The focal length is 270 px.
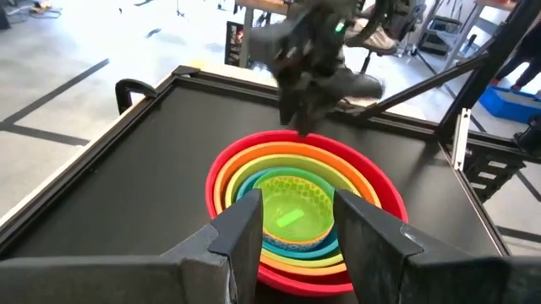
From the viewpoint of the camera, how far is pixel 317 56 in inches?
12.14

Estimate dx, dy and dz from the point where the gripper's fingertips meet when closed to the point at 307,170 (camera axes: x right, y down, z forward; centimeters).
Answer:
(4.4, 0.5, 32.0)

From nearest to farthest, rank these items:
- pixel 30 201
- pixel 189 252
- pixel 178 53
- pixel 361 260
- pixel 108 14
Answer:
pixel 189 252
pixel 361 260
pixel 30 201
pixel 178 53
pixel 108 14

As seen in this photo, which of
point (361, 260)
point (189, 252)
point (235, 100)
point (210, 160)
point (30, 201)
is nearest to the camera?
point (189, 252)

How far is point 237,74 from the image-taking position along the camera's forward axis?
81.5 centimetres

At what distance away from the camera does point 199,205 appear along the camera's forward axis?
0.443 metres

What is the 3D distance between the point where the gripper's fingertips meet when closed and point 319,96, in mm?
242

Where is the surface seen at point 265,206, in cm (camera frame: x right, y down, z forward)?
(-1.1, 7.3, 39.0)

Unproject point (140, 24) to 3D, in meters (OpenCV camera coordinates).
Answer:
(-1.668, -1.645, 3.426)

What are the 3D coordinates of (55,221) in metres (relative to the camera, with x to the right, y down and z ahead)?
(-0.306, 0.094, 0.381)

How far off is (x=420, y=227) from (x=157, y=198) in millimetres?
453

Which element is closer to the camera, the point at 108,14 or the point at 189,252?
the point at 189,252

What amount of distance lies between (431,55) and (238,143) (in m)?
5.283

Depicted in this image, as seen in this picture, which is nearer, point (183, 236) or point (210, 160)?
point (183, 236)

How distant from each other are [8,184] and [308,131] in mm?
1637

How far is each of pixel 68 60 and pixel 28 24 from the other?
3.378ft

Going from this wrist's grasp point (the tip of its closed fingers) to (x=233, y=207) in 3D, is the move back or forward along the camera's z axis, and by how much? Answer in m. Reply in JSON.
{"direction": "back", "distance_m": 0.022}

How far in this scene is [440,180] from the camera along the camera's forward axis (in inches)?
23.60

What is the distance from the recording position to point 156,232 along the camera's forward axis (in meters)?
0.393

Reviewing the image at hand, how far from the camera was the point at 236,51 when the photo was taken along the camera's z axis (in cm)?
266.2

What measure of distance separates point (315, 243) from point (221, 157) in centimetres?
16.6

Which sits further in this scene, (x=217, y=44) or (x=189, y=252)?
(x=217, y=44)

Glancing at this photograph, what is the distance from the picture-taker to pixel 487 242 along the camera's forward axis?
473 mm

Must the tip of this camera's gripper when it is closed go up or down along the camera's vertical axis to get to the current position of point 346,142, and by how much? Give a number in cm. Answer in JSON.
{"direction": "up", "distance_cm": 4.9}

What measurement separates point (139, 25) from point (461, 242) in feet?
12.981

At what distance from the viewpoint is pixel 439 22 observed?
425.0 cm

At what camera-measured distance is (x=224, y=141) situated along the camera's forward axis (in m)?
0.572
